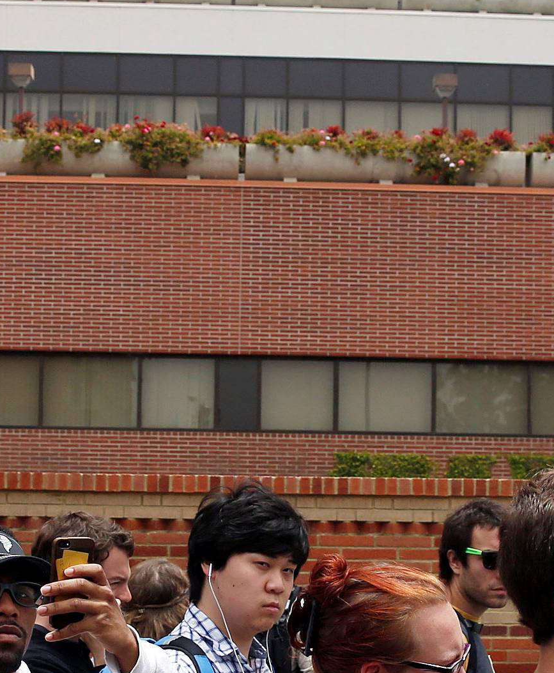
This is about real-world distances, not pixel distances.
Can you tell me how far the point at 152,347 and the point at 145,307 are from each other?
0.70 m

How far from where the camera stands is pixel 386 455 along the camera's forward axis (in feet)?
75.0

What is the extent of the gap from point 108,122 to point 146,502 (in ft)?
52.4

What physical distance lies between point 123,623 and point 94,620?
0.13m

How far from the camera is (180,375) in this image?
23.9 metres

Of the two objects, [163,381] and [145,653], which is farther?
[163,381]

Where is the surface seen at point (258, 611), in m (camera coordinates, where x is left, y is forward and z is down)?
(0.06, 4.35, 0.88)

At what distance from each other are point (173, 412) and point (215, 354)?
1.25 metres

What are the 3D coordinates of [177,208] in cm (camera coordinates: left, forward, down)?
(171, 2380, -219)

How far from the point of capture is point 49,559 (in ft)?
15.2

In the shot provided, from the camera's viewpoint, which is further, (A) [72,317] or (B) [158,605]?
(A) [72,317]

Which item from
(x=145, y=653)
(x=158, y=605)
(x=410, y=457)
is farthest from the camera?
(x=410, y=457)

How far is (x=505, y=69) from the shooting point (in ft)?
92.3

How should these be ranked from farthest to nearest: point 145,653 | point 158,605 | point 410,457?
point 410,457
point 158,605
point 145,653

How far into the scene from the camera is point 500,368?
2412cm

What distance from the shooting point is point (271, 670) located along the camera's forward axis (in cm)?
567

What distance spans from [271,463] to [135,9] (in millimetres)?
10013

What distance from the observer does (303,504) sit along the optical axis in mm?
12978

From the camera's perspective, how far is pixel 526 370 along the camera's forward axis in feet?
79.3

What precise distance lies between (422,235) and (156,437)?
5769mm

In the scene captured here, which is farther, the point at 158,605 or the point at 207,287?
the point at 207,287

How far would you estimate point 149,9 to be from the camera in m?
27.9

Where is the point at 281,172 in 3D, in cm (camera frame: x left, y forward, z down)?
(-8, 2402, -282)
